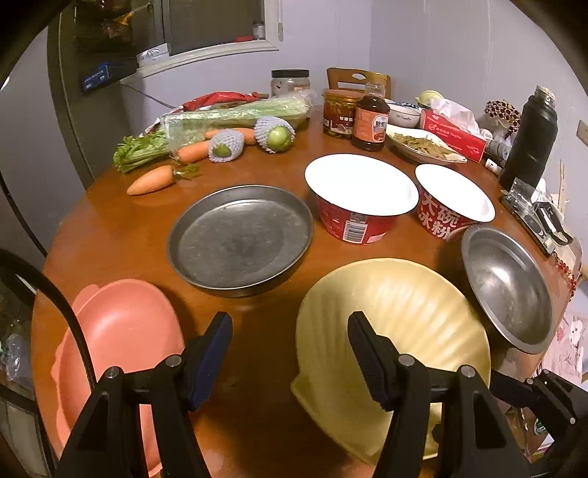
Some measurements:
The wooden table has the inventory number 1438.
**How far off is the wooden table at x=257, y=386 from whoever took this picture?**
Maybe 13.2 cm.

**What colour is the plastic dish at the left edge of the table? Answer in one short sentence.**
The dish is pink.

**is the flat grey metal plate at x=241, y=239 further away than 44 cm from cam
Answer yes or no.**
No.

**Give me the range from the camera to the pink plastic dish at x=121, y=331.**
Close to 14.0 cm.

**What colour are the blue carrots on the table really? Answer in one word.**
Orange

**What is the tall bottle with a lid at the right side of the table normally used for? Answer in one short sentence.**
It is normally used for carrying drinks.

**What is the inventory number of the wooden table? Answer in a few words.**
Inventory number 1438

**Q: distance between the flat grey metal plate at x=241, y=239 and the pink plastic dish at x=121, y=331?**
Somewhere around 14.3 cm.

